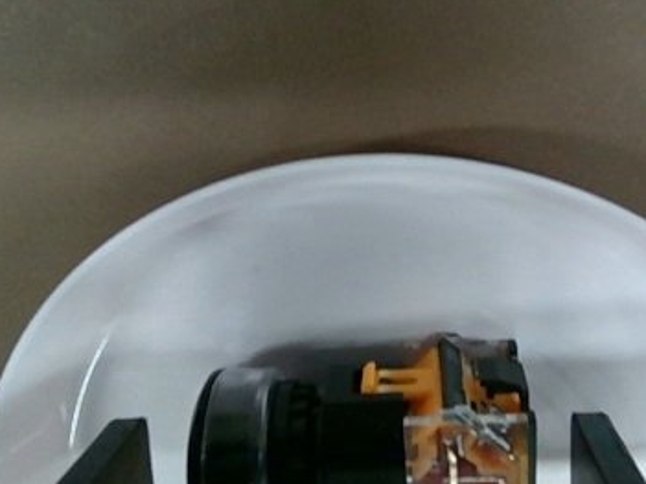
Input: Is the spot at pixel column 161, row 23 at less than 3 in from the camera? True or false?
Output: False.
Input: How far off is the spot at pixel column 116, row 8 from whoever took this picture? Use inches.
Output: 5.6 in.
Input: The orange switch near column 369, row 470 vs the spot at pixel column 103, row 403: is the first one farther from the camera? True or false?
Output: False.
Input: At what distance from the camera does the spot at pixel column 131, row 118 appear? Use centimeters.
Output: 15.0 cm.
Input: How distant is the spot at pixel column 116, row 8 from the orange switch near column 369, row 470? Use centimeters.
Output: 10.2 cm.
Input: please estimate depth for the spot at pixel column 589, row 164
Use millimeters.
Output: 139 mm.
